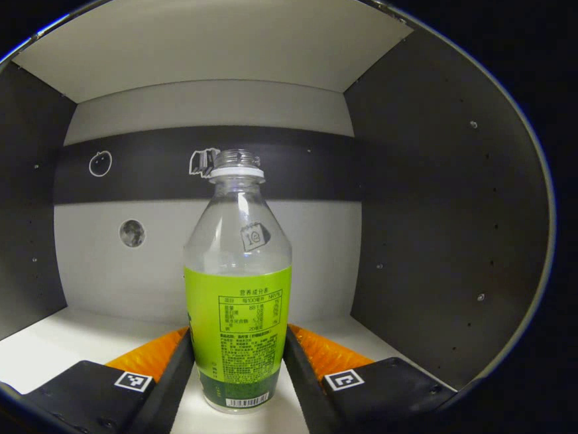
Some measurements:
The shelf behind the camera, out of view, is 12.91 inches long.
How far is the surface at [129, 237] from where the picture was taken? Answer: 22.7 cm.
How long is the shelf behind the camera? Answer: 12.91 inches
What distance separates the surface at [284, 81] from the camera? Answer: 30.2 cm.
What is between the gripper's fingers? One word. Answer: Bottle
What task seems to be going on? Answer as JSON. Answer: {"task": "gripping a plastic bottle"}
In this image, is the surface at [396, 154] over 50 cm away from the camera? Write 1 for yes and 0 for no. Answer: 0
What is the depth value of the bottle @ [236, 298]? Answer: 9.3 cm.
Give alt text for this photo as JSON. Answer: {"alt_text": "A clear plastic bottle with a green label between two gripper fingers, in front of a grey and black striped wall."}
